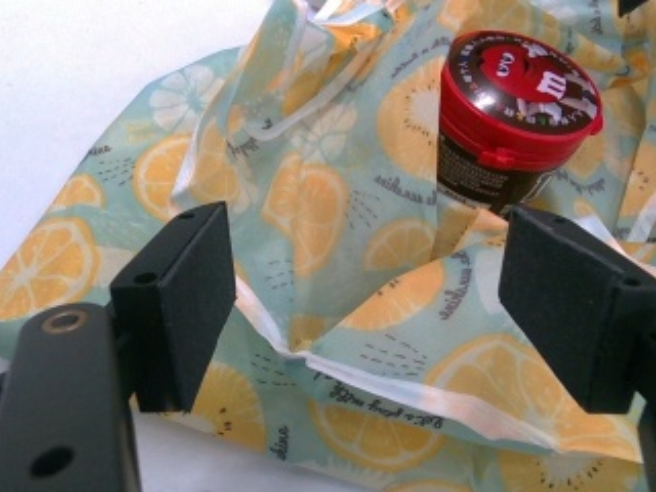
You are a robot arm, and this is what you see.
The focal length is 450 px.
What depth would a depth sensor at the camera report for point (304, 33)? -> 7 inches
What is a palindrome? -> A palindrome is a word or phrase that reads the same forwards and backwards, such as "level".
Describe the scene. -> A thin, crumpled sheet or bag with a citrus print on pale green lies on a white surface. A red and dark brown container with a round lid rests on it towards the upper right. Black gripper fingers reach in from the left and right sides.
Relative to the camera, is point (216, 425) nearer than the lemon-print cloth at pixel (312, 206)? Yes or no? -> Yes
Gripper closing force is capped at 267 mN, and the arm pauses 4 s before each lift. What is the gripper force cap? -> 267 mN
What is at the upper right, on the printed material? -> It is a small red and dark brown M&M's container with a round lid.
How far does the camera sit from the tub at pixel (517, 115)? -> 6 inches
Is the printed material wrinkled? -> Yes, it is creased and folded in many places.
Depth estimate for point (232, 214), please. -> 6 inches
